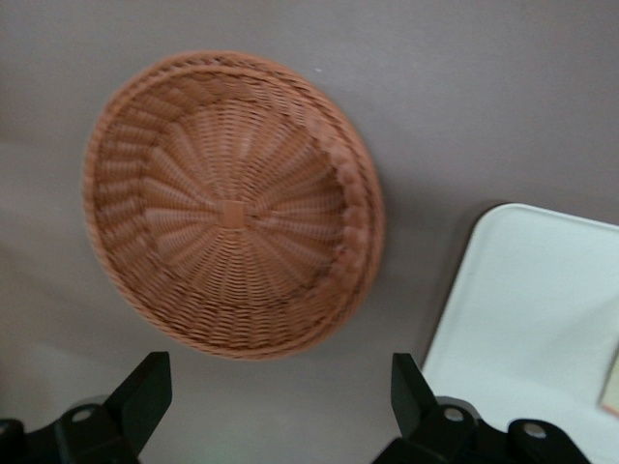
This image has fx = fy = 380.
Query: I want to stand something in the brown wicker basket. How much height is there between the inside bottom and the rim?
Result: about 4.6 centimeters
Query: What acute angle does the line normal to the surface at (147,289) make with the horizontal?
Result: about 31°
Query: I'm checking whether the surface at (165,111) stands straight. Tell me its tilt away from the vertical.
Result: about 35°
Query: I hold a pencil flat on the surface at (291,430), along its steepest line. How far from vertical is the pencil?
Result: about 90°
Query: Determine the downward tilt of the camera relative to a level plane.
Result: about 70°
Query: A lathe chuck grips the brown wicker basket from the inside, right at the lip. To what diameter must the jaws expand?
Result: about 27.4 centimeters
